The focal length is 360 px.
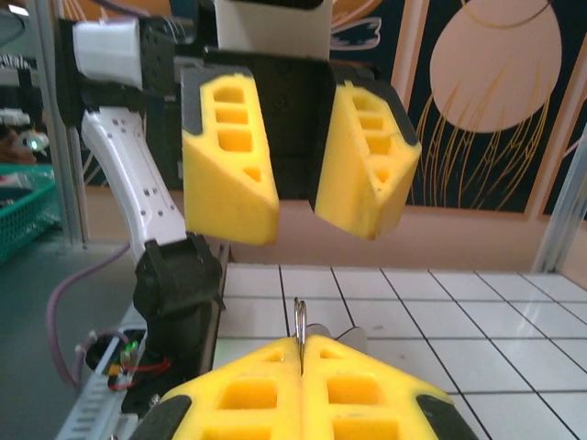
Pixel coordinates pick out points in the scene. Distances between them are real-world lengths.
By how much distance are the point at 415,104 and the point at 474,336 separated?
42.3 centimetres

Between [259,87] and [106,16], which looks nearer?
[259,87]

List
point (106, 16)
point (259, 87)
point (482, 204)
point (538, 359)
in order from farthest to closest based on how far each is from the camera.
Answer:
1. point (482, 204)
2. point (106, 16)
3. point (538, 359)
4. point (259, 87)

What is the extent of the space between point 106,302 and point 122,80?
334 millimetres

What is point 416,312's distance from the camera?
0.588 meters

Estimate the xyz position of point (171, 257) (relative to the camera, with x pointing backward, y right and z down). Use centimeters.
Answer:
(-38.9, -13.0, 3.6)

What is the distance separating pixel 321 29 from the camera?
155mm

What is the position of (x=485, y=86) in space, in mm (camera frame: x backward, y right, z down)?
(-683, 366, -261)

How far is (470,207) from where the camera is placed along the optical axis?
770 mm

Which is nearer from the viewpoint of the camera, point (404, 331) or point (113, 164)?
point (113, 164)

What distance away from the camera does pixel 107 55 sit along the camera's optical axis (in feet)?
1.165

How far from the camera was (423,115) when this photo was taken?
693 mm

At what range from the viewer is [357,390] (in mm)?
71

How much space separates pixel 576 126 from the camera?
0.724m

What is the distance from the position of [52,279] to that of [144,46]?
463mm

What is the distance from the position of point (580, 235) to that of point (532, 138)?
9.47 inches

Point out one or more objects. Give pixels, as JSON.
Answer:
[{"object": "keyring", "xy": [300, 323]}]

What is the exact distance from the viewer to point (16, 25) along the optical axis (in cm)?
63.9
